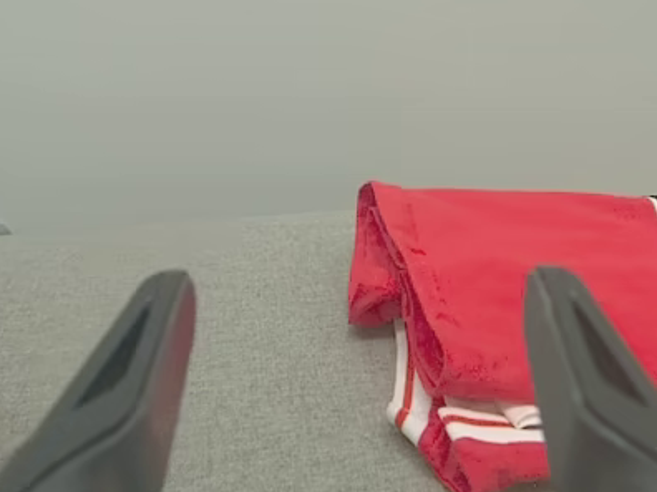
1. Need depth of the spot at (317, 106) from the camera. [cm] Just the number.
73.3
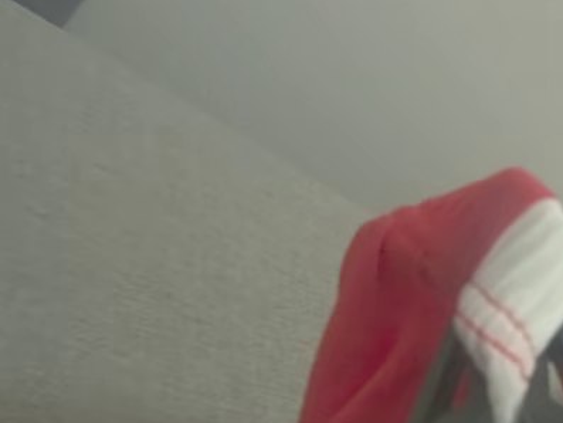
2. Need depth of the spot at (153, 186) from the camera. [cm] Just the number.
30.6
